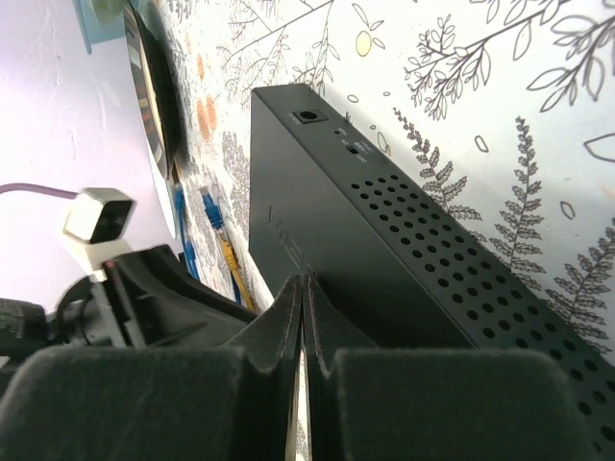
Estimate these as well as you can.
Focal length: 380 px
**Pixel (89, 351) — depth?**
Roughly 3.4 cm

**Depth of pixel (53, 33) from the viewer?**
Roughly 57.0 cm

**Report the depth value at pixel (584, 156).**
Roughly 7.4 cm

